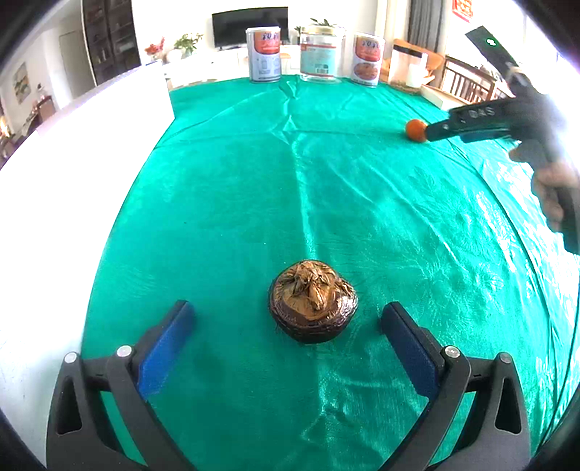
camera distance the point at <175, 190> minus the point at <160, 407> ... 9 centimetres.
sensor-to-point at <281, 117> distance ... 24 centimetres.
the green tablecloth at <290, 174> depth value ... 18 centimetres.
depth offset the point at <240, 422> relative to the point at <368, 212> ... -7 centimetres.
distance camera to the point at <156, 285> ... 12 centimetres.
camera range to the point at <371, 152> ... 20 centimetres.
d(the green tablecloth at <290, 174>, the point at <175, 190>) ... 10 centimetres.
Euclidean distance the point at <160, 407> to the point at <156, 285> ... 7 centimetres.
